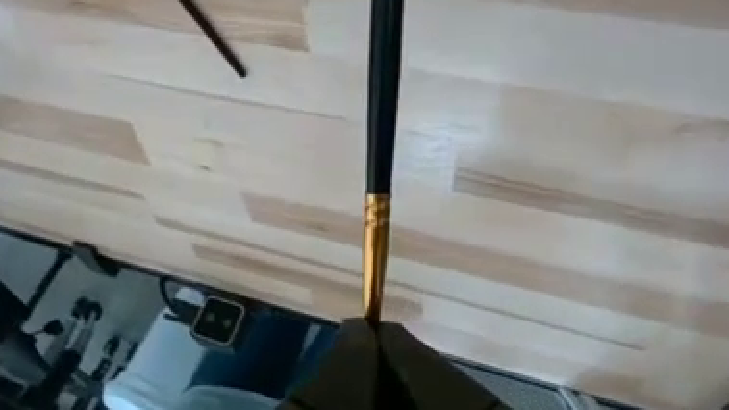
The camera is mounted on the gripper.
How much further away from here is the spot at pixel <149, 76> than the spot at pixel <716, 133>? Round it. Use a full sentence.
In this image, the spot at pixel <149, 76> is behind the spot at pixel <716, 133> by roughly 0.10 m.
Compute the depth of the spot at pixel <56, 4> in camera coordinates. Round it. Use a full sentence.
Relative to the camera, the spot at pixel <56, 4> sits at a depth of 0.36 m.
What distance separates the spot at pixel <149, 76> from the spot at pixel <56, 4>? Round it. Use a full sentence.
The spot at pixel <56, 4> lies at a distance from the spot at pixel <149, 76> of about 0.07 m.
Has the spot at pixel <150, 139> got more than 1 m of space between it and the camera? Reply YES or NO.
NO
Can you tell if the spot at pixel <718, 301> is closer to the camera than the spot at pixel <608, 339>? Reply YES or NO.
YES
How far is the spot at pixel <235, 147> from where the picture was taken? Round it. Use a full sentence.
From the lens, the spot at pixel <235, 147> is about 0.42 m away.
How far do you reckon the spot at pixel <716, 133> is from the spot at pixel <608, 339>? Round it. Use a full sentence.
The 3D distance between the spot at pixel <716, 133> and the spot at pixel <608, 339> comes to 0.21 m.
